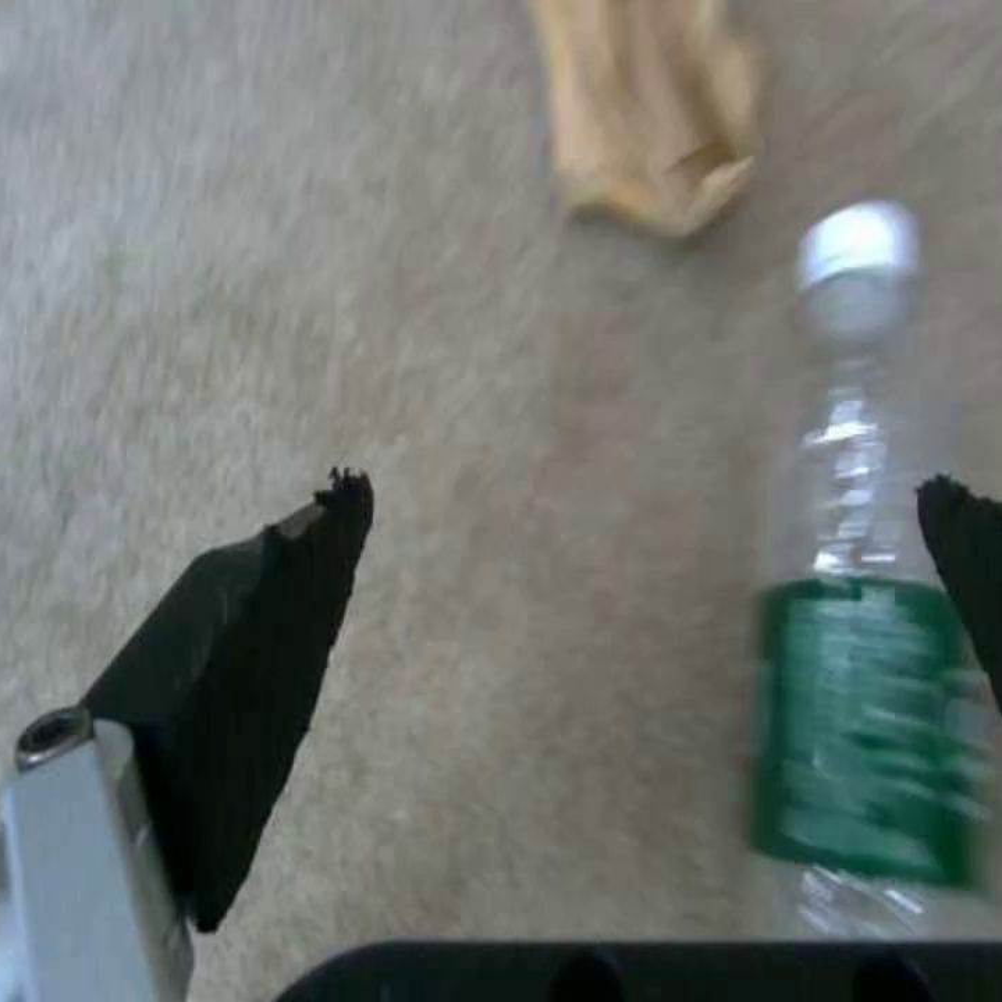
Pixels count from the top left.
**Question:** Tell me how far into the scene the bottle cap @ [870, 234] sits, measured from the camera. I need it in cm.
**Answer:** 21.5 centimeters

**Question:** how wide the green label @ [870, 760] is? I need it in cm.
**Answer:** 4.9 centimeters

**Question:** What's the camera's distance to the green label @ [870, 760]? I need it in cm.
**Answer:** 15.5 centimeters

